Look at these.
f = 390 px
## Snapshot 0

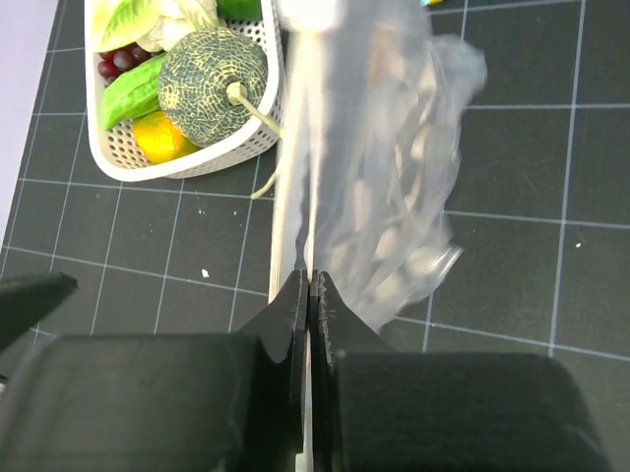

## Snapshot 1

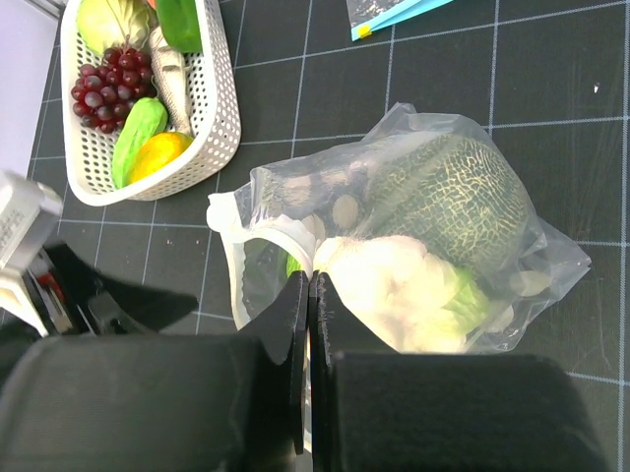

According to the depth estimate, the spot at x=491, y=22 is 38 centimeters from the camera.
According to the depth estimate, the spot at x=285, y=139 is 46 centimeters from the camera.
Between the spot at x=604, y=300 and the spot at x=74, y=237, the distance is 68 centimeters.
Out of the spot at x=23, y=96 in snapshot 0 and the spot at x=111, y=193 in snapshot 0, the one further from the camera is the spot at x=23, y=96 in snapshot 0.
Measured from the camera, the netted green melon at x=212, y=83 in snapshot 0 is 35 centimeters away.
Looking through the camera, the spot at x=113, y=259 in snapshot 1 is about 55 centimeters away.
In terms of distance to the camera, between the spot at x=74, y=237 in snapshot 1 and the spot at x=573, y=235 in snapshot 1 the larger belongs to the spot at x=74, y=237 in snapshot 1.
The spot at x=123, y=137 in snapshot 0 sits 46 centimeters from the camera.
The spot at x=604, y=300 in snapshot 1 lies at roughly 31 centimeters from the camera.
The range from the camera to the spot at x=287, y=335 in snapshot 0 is 8 centimeters.
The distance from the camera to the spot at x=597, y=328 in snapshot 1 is 31 centimeters.
